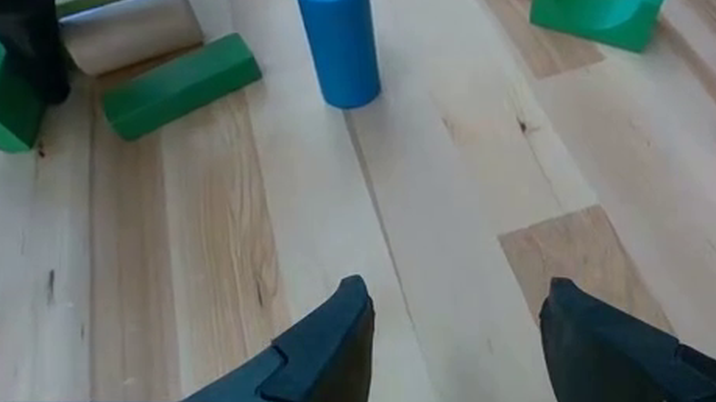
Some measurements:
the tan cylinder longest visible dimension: 2.5 inches
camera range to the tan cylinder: 9.8 inches
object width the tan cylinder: 1.2 inches
